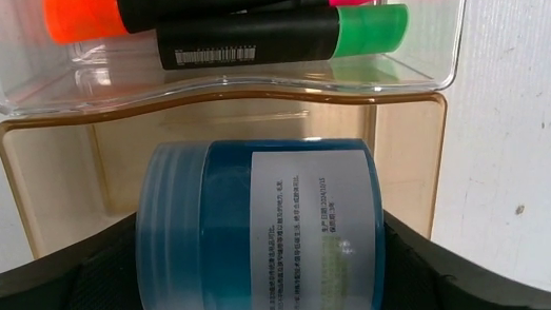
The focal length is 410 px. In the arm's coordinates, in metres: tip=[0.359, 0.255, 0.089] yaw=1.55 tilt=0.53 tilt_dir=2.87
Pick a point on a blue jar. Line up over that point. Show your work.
Blue jar: at (262, 235)
Where the gripper would land: (265, 211)
Error right in the picture ≈ -0.005 m
Error up in the picture ≈ 0.014 m, after correcting for the viewing angle (in raw pixels, the point is below the landing spot)
Picture right, in the arm's axes = (cos(yaw), sin(yaw)) = (cos(1.55), sin(1.55)) = (0.021, 1.000)
Picture up, in the arm's axes = (-sin(yaw), cos(yaw)) = (-1.000, 0.021)
Move = error right × picture right + error up × picture up = -0.005 × (0.021, 1.000) + 0.014 × (-1.000, 0.021) = (-0.014, -0.005) m
New position = tip + move = (0.359, 0.255) + (-0.014, -0.005) = (0.345, 0.250) m
Distance to move = √((-0.014)² + (-0.005)²) = 0.015 m
Already lined up (within 0.02 m)? 0.015 < 0.02, so yes
